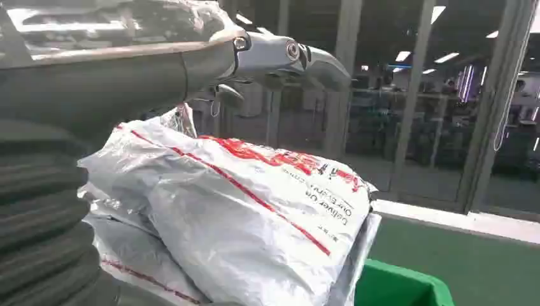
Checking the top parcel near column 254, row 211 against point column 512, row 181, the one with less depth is the top parcel near column 254, row 211.
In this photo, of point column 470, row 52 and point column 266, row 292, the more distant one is point column 470, row 52.
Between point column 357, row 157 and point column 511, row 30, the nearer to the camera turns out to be point column 511, row 30.
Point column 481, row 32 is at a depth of 8.2 ft.
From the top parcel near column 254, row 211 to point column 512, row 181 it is 11.3 ft.
